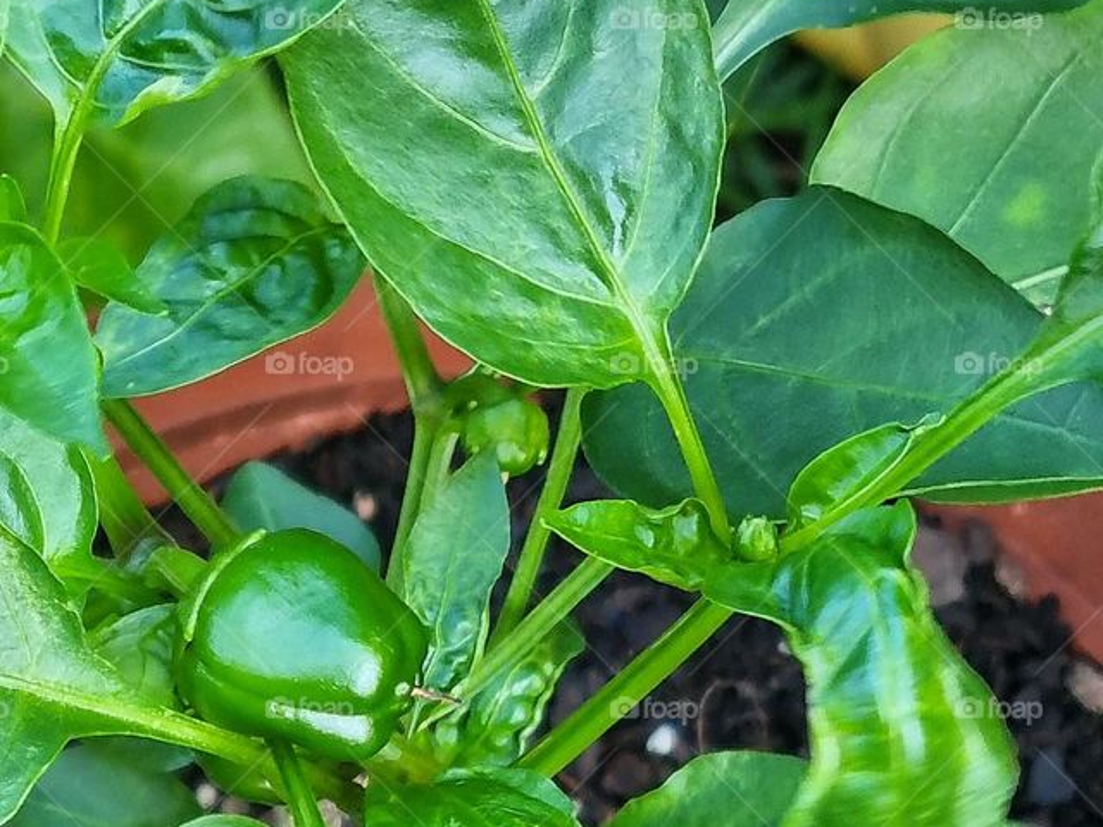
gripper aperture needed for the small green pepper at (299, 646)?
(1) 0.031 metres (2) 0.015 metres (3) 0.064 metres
(1) 0.031 metres
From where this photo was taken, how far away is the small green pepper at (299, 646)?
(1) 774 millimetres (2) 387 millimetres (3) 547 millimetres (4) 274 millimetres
(2) 387 millimetres
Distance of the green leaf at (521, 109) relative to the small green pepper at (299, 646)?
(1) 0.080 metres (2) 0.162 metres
(1) 0.080 metres
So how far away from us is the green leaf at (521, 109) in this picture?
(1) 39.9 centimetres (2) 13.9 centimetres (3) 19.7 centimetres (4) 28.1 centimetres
(1) 39.9 centimetres
